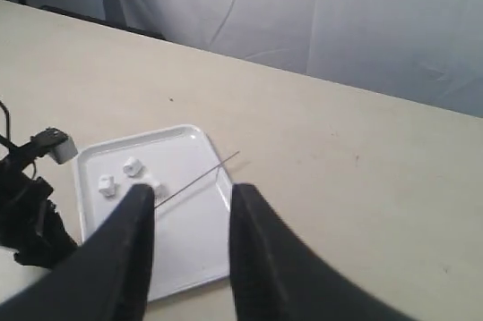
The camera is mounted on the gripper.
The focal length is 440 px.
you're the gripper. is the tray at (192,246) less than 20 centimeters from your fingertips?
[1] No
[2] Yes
[1]
